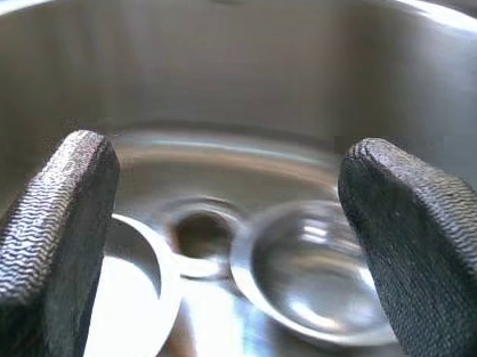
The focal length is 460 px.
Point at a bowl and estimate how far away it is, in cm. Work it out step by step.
Pixel: (298, 266)
Endpoints: (275, 207), (328, 345)
Size in the image = √((328 - 275)² + (345 - 207)²) = 148 px
Real size ≈ 11.6 cm
Depth = focal length · real size / size in the image = 460 · 11.6 / 148 = 36.1 cm
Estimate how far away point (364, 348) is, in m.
0.324
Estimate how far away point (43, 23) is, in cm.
47.2
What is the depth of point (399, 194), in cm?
7.8
